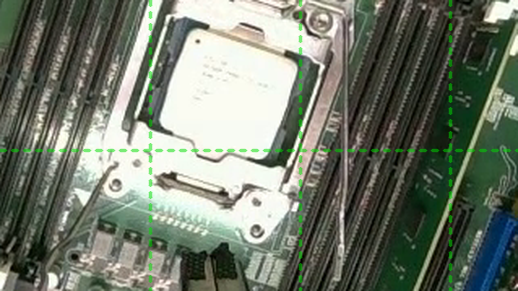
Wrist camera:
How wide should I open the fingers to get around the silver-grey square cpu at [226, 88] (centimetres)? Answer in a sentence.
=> The silver-grey square cpu at [226, 88] measures 4.3 cm across.
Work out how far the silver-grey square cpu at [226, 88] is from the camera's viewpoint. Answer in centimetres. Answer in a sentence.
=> Measured from the camera, the silver-grey square cpu at [226, 88] is 23.1 cm away.
